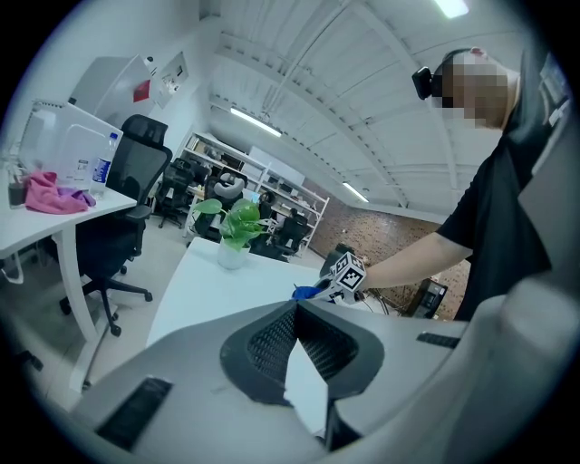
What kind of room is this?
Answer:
It looks like an office or workshop with white desks, black chairs and shelves along the back.
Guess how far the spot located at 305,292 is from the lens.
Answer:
It's 0.42 meters away.
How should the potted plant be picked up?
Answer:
Grip it gently by its pot and keep it upright, taking care not to crush the leaves.
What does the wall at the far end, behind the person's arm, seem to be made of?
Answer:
Brick
